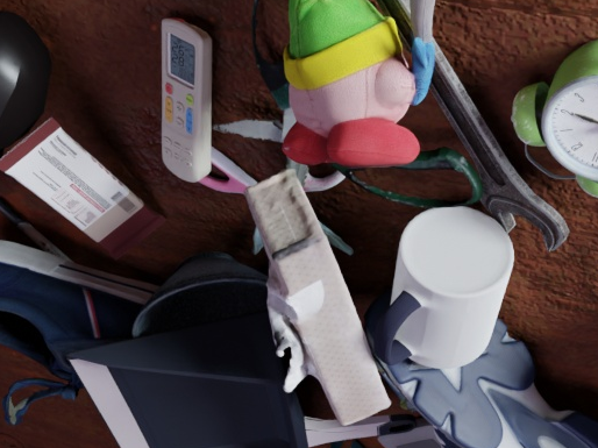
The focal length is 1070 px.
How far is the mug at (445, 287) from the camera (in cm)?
76.3
